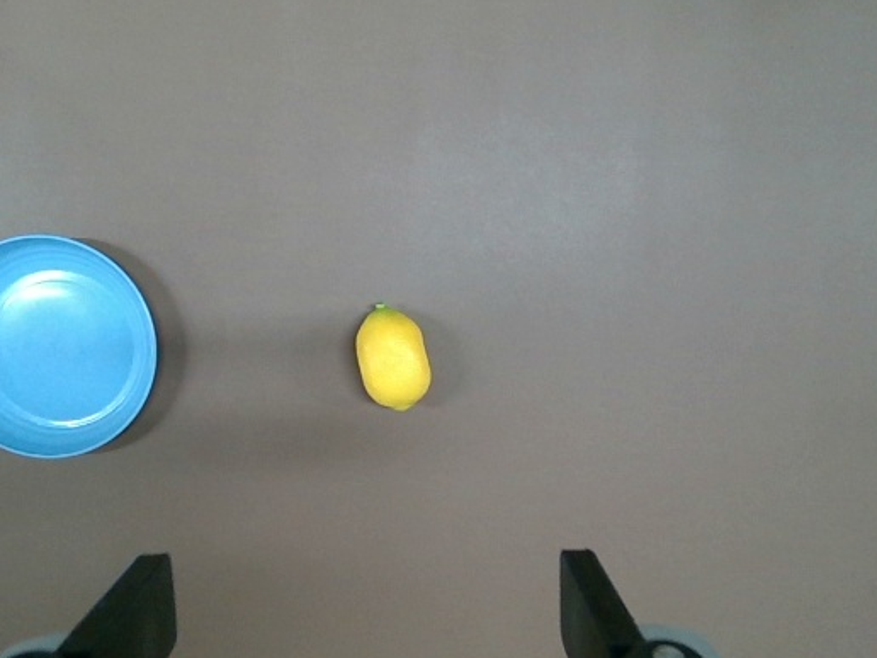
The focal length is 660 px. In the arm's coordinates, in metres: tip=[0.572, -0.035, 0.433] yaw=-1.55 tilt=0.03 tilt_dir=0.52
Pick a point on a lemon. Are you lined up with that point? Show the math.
Lemon: at (395, 368)
Spot straight below the gripper: (402, 353)
Error right in the picture: about -0.006 m
Error up in the picture: about -0.012 m
Picture right, in the arm's axes = (cos(yaw), sin(yaw)) = (cos(-1.55), sin(-1.55)) = (0.021, -1.000)
Picture up, in the arm's axes = (-sin(yaw), cos(yaw)) = (1.000, 0.021)
Move = error right * picture right + error up * picture up = -0.006 * (0.021, -1.000) + (-0.012) * (1.000, 0.021) = (-0.012, 0.006) m
Goal = tip + move = (0.572, -0.035) + (-0.012, 0.006) = (0.560, -0.029) m
Length of the move = sqrt((-0.012)^2 + 0.006^2) = 0.013 m
Lined up (within 0.02 m)? 0.013 < 0.02, so yes
